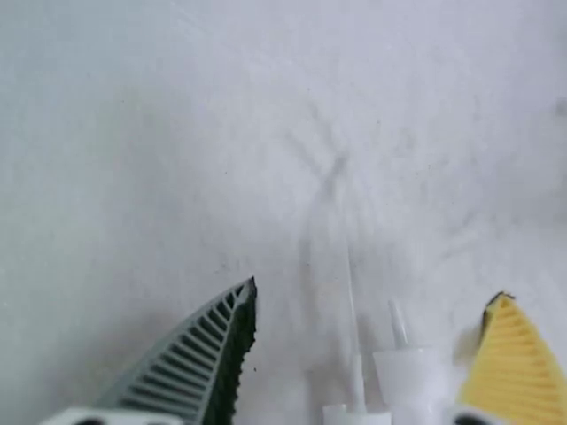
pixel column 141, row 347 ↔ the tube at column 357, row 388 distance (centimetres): 9.0
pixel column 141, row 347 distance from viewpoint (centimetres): 16.9
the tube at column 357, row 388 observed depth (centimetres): 15.9
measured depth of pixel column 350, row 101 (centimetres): 20.7
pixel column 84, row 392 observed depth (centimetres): 16.5
